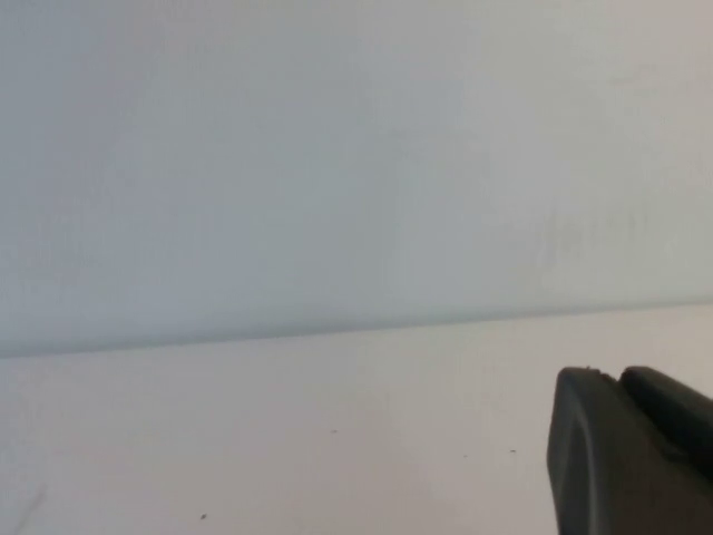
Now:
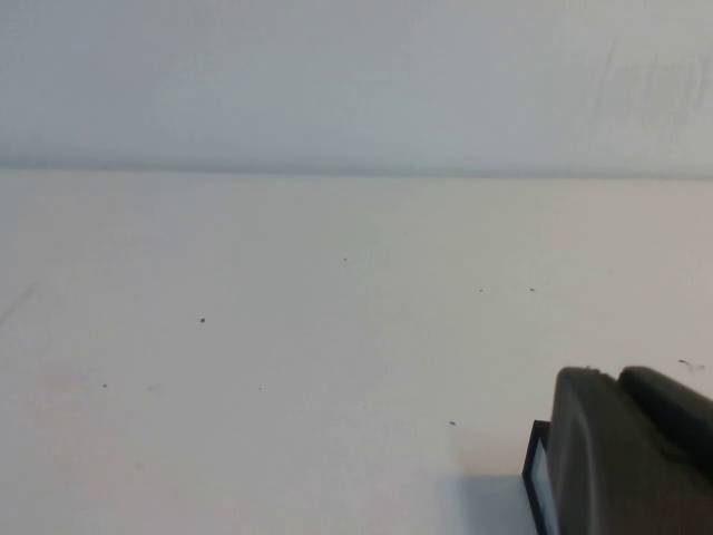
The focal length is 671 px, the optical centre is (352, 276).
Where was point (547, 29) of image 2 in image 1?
[501, 194]
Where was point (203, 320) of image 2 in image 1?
[203, 512]
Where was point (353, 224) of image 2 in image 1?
[341, 387]
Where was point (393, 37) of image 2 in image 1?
[364, 211]
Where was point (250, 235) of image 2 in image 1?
[244, 409]
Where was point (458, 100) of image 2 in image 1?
[428, 259]
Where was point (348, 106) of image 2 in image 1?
[328, 272]
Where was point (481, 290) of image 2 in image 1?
[465, 454]
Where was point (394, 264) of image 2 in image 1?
[382, 431]
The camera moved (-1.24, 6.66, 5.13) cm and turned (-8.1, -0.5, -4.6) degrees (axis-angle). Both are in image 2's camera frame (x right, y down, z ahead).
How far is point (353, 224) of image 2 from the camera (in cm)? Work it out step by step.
Match in image 1: (341, 387)
Lens distortion: small
Corrected for the turn = (341, 387) rotated by (8.1, 0.5, 4.6) degrees = (342, 290)
Parallax in y = 290 − 224 = 66 px
Pixels from centre = 290 − 276 = 14 px
Depth = (focal length × move down − pixels from centre × move ahead) ÷ parallax = (671 × 6.66 − 14 × 5.13) ÷ 66 = (4468.86 − 71.82) ÷ 66 = 4397.04 ÷ 66 = 66.6 cm
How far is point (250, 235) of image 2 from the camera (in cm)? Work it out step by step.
Match in image 1: (244, 409)
Lens distortion: small
Corrected for the turn = (244, 409) rotated by (8.1, 0.5, 4.6) degrees = (245, 304)
Parallax in y = 304 − 235 = 69 px
Pixels from centre = 304 − 276 = 28 px
Depth = (focal length × move down − pixels from centre × move ahead) ÷ parallax = (671 × 6.66 − 28 × 5.13) ÷ 69 = (4468.86 − 143.64) ÷ 69 = 4325.22 ÷ 69 = 62.7 cm
